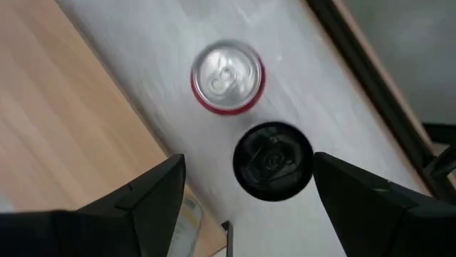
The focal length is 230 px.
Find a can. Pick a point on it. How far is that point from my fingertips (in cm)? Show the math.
Where the fingertips would meet: pixel (251, 167), depth ≈ 10.9 cm
Can: pixel (226, 76), depth ≈ 18.5 cm
Forward = object depth − fingertip depth = 18.5 − 10.9 = 7.6 cm
Right of the fingertips ≈ -1.2 cm
Down from the fingertips ≈ -6.0 cm
Distance = √(forward² + right² + down²) = √(7.6² + (-1.2)² + (-6.0)²) = 9.8 cm
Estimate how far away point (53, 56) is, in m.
0.266
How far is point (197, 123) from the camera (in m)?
0.314
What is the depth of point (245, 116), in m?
0.310
